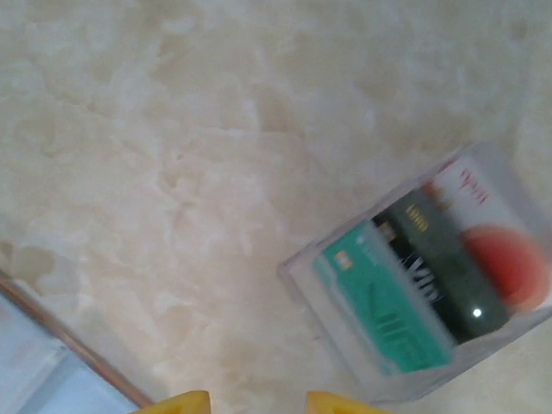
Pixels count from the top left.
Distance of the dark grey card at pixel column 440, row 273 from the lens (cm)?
22.6cm
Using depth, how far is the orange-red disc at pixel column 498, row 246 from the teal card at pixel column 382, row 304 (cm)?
6.7cm
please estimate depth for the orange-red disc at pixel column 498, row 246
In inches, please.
8.6in
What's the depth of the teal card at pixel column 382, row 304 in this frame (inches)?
9.2in
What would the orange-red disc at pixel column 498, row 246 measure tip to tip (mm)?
46mm
